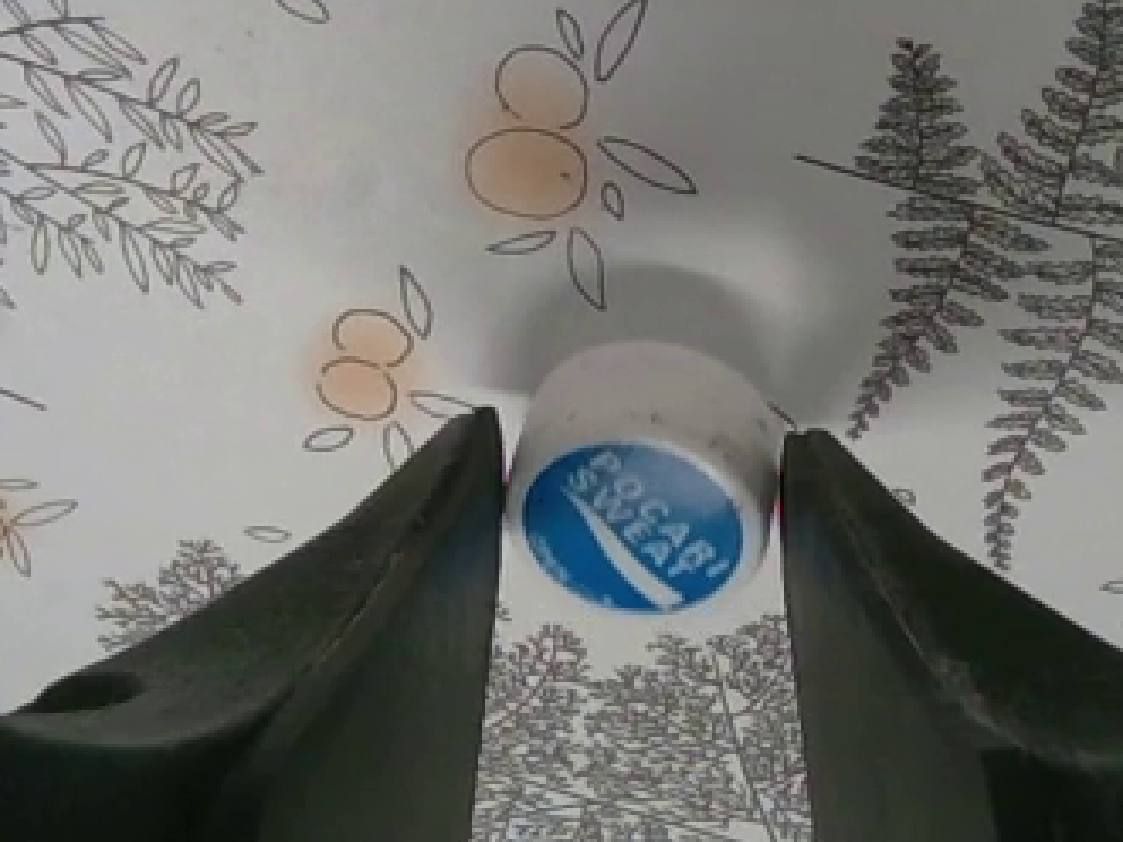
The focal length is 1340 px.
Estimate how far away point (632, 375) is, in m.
0.142
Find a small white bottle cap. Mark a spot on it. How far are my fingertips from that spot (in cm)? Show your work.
Where the fingertips would meet: pixel (639, 448), depth ≈ 14.9 cm
Small white bottle cap: pixel (642, 466), depth ≈ 13.6 cm
Ahead = object depth - fingertip depth = 13.6 - 14.9 = -1.3 cm
Right of the fingertips ≈ 0.1 cm
Down from the fingertips ≈ 0.0 cm
Distance = √(ahead² + right² + down²) = √((-1.3)² + 0.1² + 0.0²) = 1.3 cm
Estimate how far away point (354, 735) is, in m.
0.075
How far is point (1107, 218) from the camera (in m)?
0.139
